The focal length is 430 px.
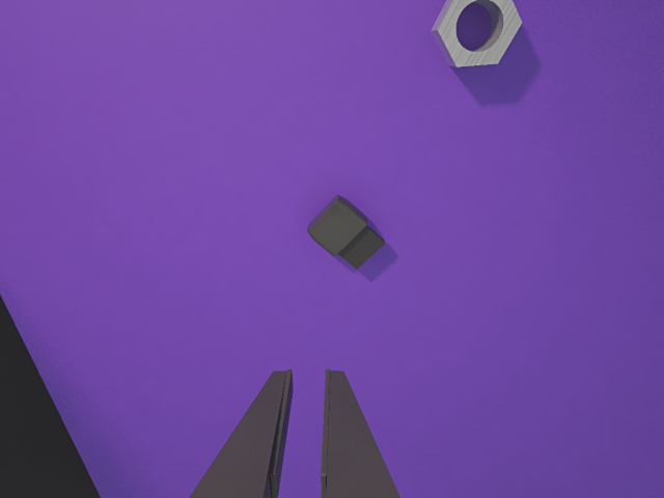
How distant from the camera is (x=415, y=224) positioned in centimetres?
25.1

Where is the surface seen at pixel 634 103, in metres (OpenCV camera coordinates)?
(0.154, -0.074, 0.220)

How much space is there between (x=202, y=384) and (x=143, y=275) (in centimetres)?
9.1

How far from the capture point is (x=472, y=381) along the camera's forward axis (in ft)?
0.983

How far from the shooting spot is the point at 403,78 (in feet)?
0.715

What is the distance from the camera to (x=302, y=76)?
0.219 meters

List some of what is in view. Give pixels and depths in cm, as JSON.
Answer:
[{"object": "plug", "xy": [344, 231], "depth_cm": 24.0}, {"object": "nut", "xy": [493, 45], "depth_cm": 19.5}]

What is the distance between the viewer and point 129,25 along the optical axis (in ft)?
0.693

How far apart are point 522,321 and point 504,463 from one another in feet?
0.431

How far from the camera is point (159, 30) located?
21.2 cm

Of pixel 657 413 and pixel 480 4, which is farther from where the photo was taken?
pixel 657 413

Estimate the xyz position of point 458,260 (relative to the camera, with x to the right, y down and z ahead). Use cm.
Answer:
(7.6, 0.7, 26.1)

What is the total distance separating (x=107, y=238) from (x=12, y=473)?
576 millimetres

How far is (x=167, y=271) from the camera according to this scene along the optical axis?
10.60 inches

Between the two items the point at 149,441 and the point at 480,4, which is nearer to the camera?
the point at 480,4

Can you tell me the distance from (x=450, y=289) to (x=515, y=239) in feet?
0.159

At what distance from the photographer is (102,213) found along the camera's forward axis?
0.254 metres

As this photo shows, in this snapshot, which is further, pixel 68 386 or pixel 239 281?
pixel 68 386
